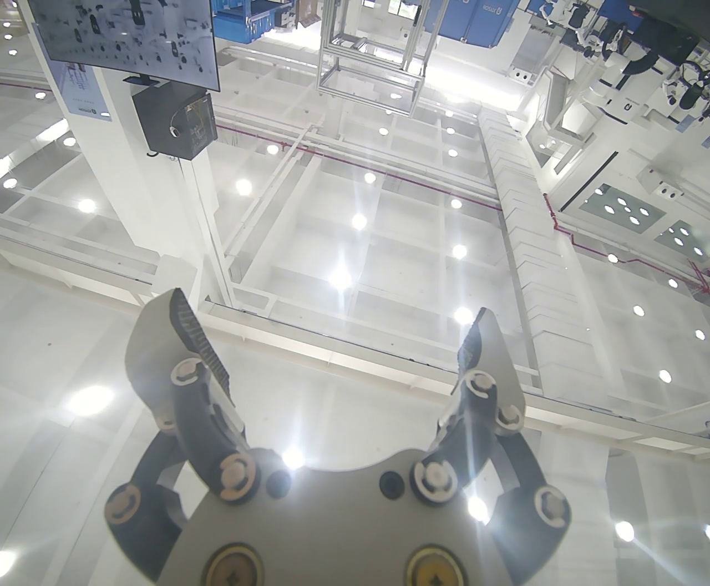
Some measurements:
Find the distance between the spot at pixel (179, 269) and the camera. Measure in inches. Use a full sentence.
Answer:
In this image, the depth of the spot at pixel (179, 269) is roughly 80.3 in.
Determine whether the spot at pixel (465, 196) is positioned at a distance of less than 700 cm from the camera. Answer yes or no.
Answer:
yes
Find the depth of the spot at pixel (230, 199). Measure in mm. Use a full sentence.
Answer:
Relative to the camera, the spot at pixel (230, 199) sits at a depth of 3875 mm.
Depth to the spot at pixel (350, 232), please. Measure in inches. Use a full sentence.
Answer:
The z-distance from the camera to the spot at pixel (350, 232) is 158.3 in.
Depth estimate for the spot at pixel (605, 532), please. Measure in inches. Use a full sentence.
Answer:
The spot at pixel (605, 532) sits 86.5 in from the camera.
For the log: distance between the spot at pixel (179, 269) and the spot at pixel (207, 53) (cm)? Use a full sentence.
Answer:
A straight line from the spot at pixel (179, 269) to the spot at pixel (207, 53) would be 148.0 cm long.
